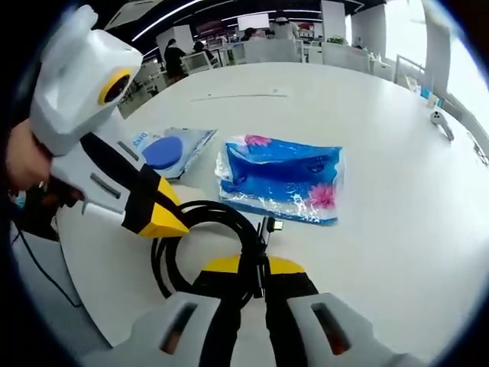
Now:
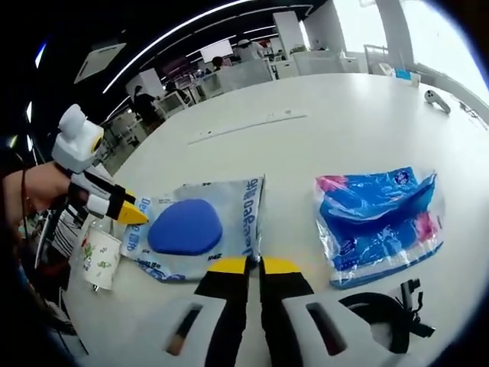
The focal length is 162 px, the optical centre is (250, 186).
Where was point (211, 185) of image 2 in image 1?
[187, 130]
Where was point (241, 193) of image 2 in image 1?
[200, 137]
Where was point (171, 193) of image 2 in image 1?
[162, 132]
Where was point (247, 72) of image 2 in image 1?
[277, 48]
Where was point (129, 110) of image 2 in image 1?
[155, 60]
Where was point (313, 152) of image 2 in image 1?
[267, 121]
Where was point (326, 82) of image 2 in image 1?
[333, 75]
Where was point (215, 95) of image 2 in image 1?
[240, 62]
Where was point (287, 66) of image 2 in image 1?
[319, 52]
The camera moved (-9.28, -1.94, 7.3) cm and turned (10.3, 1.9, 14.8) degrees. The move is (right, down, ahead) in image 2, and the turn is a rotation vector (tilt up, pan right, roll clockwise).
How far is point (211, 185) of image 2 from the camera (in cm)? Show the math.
Same point in image 1: (187, 130)
Lens distortion: too large to triangulate
Estimated depth: about 20.5 cm
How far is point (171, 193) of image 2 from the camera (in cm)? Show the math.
Same point in image 1: (162, 132)
Lens distortion: too large to triangulate
Estimated depth: about 22.3 cm
